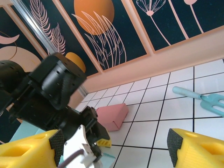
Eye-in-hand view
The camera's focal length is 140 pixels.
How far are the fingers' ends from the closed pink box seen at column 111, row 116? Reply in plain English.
Around 443 mm to the closed pink box seen at column 111, row 116.
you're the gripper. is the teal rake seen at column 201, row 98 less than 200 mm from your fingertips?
no
